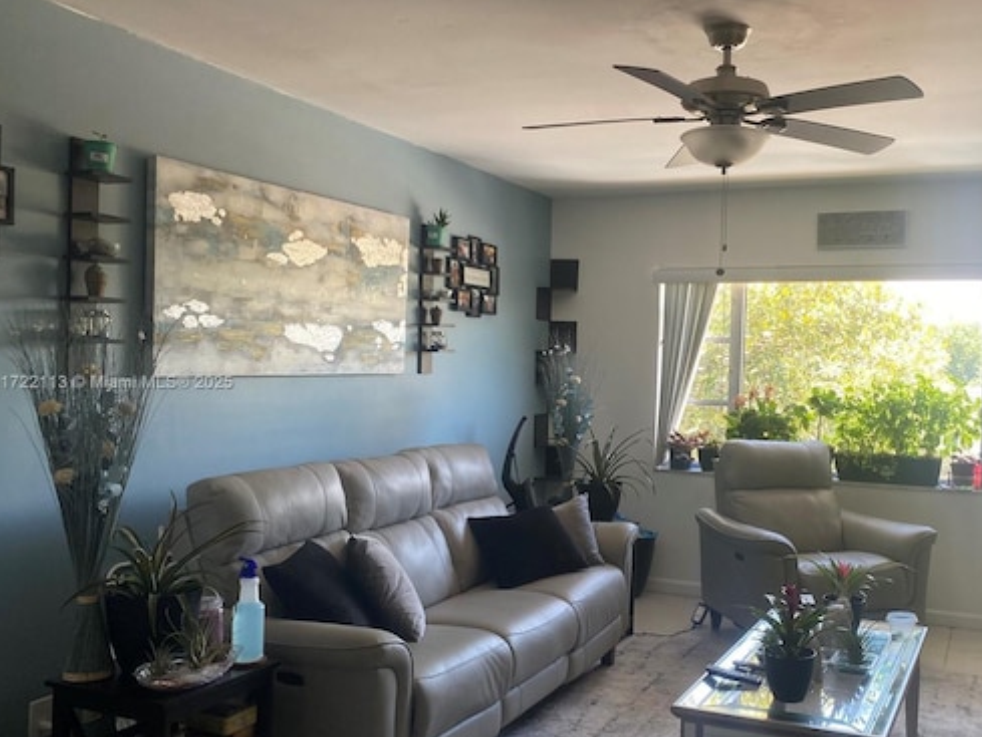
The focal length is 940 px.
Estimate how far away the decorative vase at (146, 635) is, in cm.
249.8
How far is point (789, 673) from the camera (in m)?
2.762
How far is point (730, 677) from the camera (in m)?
2.960
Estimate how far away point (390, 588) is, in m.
3.143
